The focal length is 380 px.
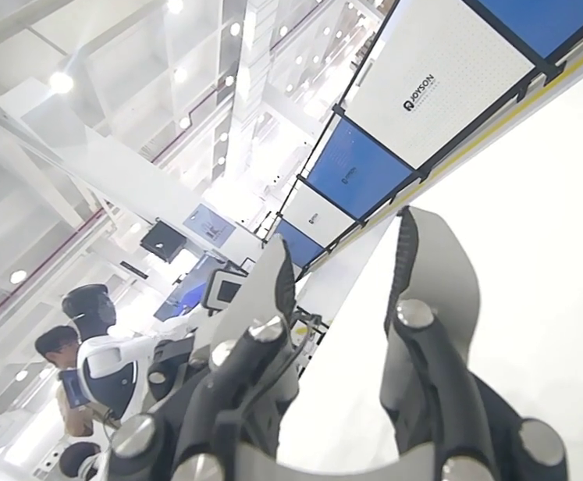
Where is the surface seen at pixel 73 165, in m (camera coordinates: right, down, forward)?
(-3.003, -1.072, 5.552)

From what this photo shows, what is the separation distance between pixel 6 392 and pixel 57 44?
669.9cm

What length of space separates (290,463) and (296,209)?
4.030 meters

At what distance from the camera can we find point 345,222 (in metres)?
4.193

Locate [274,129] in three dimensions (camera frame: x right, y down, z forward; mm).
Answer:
(-240, -2534, 8113)

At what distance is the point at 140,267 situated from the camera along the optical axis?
6.867 meters

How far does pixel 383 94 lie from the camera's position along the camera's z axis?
263.1 cm

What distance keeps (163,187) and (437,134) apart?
4.228 metres

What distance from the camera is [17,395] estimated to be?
789.5cm

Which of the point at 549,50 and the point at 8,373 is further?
the point at 8,373

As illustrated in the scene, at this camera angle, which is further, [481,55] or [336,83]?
[336,83]

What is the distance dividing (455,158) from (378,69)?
895mm

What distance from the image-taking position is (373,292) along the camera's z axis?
0.600 m

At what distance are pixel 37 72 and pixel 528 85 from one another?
19.408 ft

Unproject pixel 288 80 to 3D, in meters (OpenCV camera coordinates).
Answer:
(0.067, -3.593, 7.945)

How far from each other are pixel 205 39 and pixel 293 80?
194.4 centimetres

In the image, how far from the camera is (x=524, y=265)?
274 mm

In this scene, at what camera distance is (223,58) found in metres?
7.661

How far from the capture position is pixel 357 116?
9.587 feet

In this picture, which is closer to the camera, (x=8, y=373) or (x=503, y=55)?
(x=503, y=55)

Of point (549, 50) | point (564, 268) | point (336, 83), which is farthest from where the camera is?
point (336, 83)

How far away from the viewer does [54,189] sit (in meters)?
7.086

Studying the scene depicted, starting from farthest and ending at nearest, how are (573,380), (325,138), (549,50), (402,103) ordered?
(325,138), (402,103), (549,50), (573,380)
